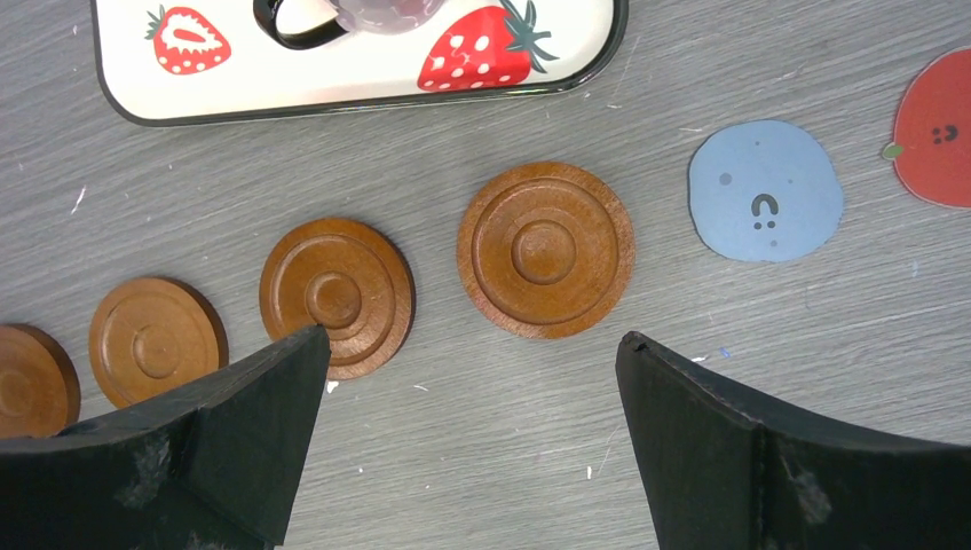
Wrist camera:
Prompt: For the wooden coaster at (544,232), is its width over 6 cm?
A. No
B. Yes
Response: B

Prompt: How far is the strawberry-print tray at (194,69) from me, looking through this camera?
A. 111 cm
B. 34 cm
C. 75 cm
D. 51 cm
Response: B

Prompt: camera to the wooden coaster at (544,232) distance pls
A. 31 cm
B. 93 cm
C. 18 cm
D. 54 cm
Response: A

